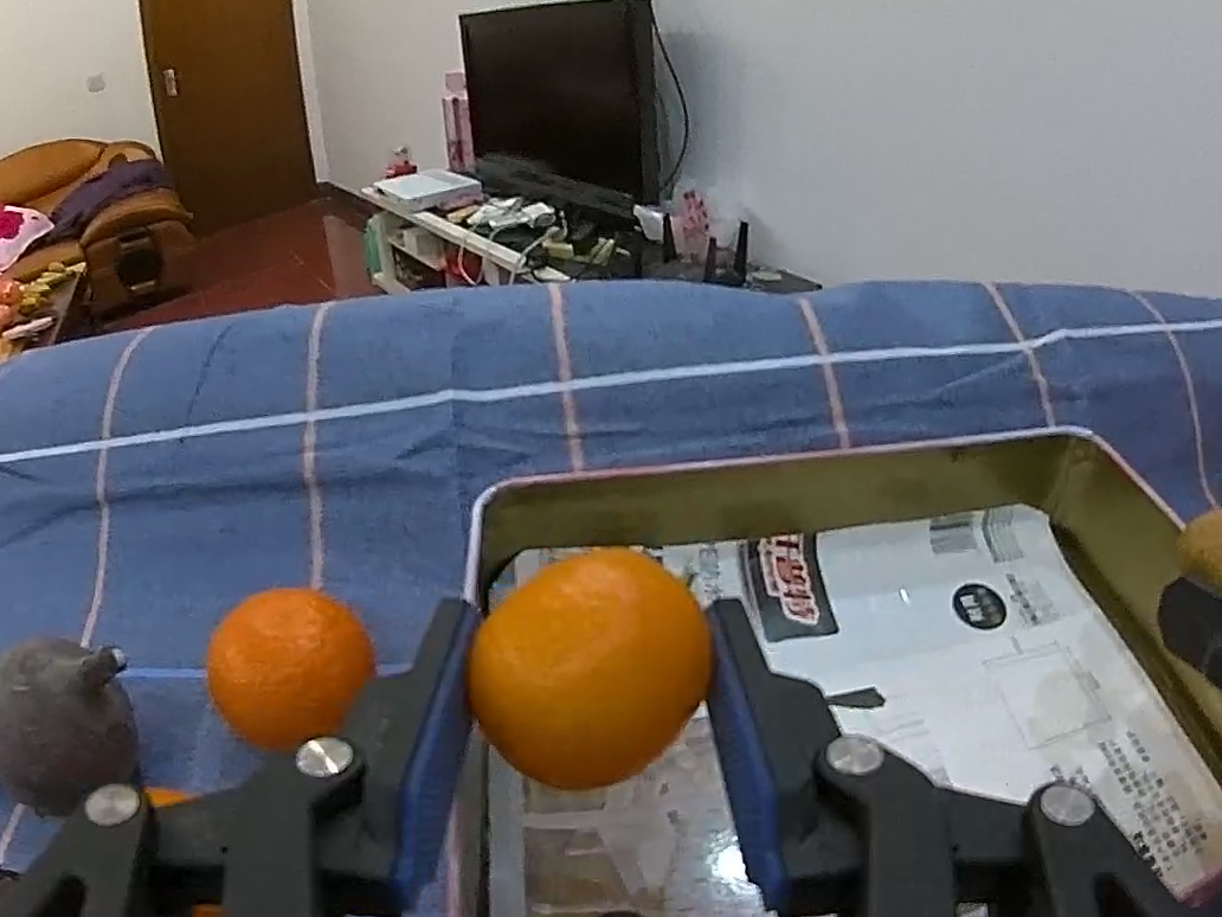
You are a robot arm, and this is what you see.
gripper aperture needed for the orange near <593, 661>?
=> Probably around 3.6 cm.
